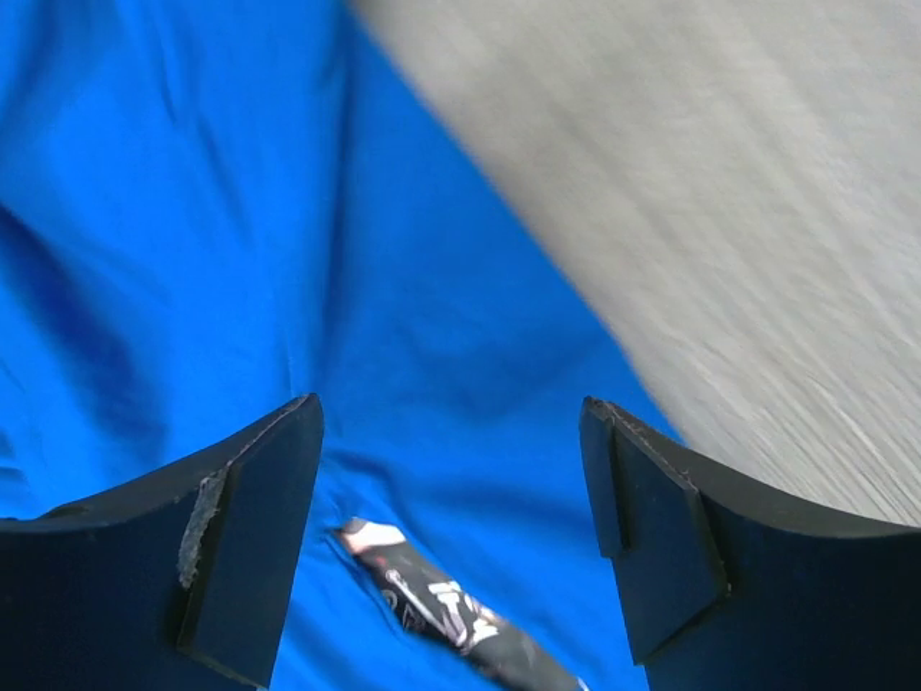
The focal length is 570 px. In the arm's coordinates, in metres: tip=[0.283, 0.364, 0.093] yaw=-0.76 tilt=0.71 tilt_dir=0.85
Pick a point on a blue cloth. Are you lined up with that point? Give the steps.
Blue cloth: at (245, 226)
Going straight down, the gripper lands at: (460, 370)
Offset right in the image ≈ -0.071 m
Offset up in the image ≈ 0.050 m
Image right, in the arm's axes = (cos(yaw), sin(yaw)) = (cos(-0.76), sin(-0.76)) = (0.725, -0.689)
Image up, in the arm's axes = (-sin(yaw), cos(yaw)) = (0.689, 0.725)
Move = offset right × image right + offset up × image up = -0.071 × (0.725, -0.689) + 0.050 × (0.689, 0.725) = (-0.017, 0.085) m
Target = tip + move = (0.283, 0.364) + (-0.017, 0.085) = (0.266, 0.449) m
Distance to move = √((-0.017)² + 0.085²) = 0.087 m
Lined up (within 0.02 m)? 0.087 ≥ 0.02, so no
